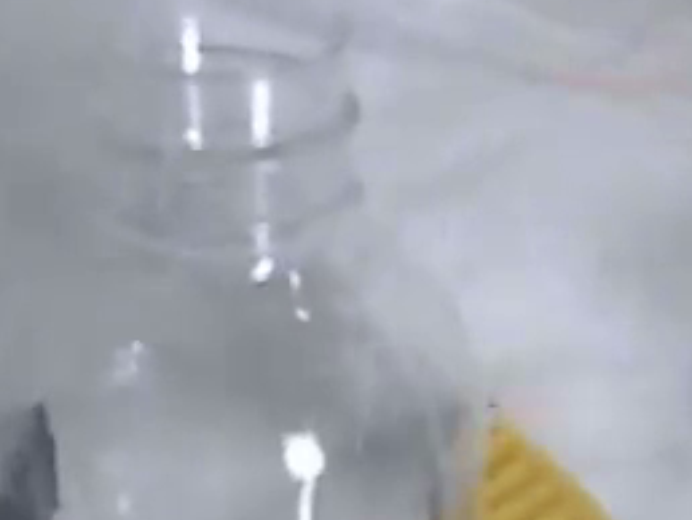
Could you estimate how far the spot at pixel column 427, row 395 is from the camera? About 13.7 centimetres from the camera.
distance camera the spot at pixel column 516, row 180 Somewhere near 11.8 centimetres.
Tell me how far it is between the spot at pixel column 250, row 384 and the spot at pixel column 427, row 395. Roughly 2.0 centimetres.
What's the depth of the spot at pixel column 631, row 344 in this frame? Roughly 12.7 centimetres.
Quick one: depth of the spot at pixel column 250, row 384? Looks like 13.4 centimetres.
